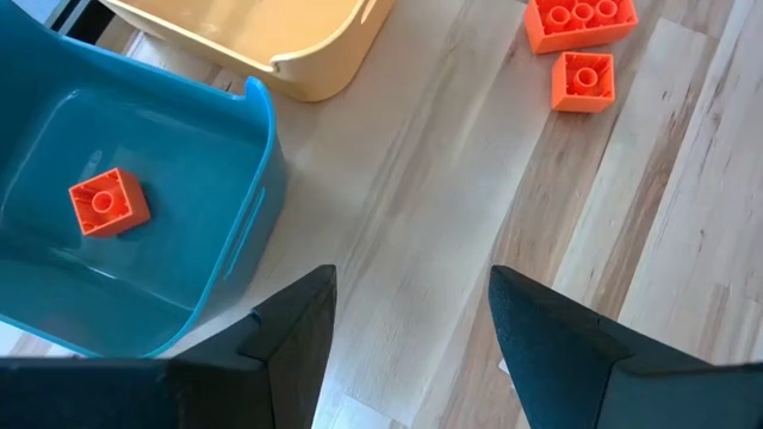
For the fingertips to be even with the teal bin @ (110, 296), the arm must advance 0.109 metres.
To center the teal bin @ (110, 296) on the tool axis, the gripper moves 0.180 metres left and 0.071 metres down.
